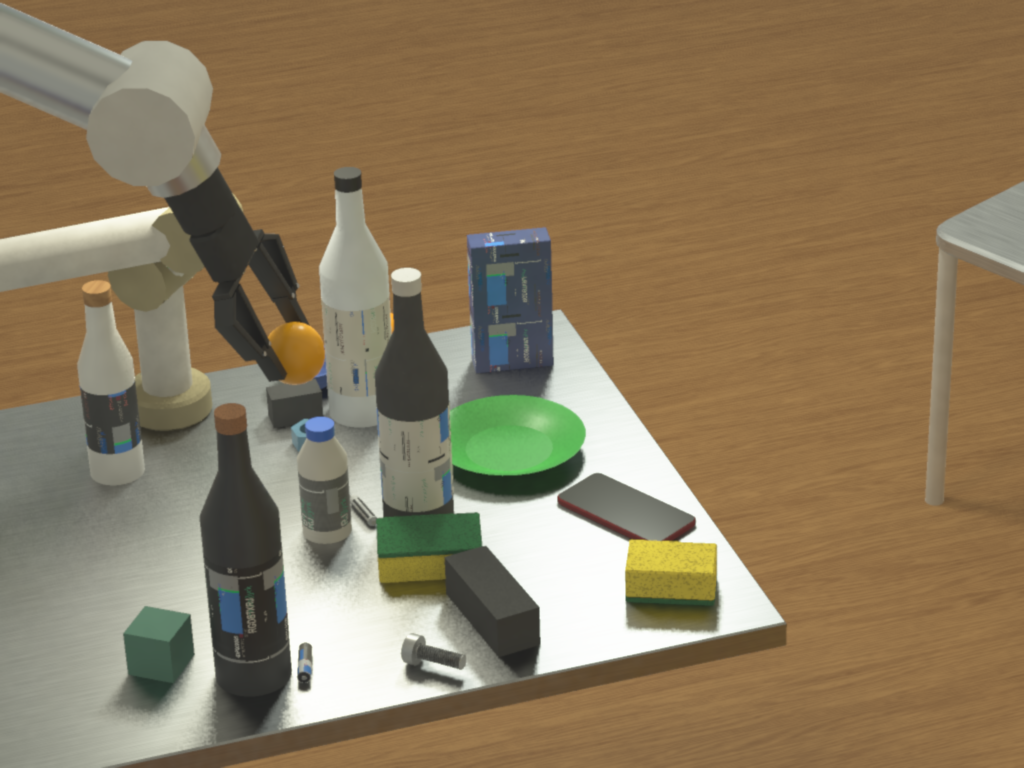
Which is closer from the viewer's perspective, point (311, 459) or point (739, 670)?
point (311, 459)

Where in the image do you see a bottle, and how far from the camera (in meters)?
(244,568), 2.634 meters

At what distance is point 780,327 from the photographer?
470.4 cm

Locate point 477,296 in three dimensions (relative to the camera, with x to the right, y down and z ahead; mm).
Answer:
(-40, -101, 3194)

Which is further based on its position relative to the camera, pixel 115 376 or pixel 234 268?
pixel 115 376

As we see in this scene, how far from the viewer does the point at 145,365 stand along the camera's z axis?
10.289 ft

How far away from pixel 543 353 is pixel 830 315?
1576mm

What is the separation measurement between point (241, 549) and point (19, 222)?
2630 mm

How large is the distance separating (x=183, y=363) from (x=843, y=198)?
2.233 meters

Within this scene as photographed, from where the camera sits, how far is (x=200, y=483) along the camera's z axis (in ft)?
10.011

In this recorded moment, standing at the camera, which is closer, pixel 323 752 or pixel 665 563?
pixel 665 563

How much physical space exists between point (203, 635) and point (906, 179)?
267.8cm

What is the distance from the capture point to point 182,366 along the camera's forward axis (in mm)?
3140

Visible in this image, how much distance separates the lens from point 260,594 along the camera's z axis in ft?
8.706

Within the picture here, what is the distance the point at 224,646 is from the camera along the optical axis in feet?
8.816

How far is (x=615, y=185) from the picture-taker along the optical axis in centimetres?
519.4

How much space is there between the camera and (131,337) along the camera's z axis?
186.48 inches

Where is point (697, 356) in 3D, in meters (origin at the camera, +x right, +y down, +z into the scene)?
(0.309, -0.046, 4.625)
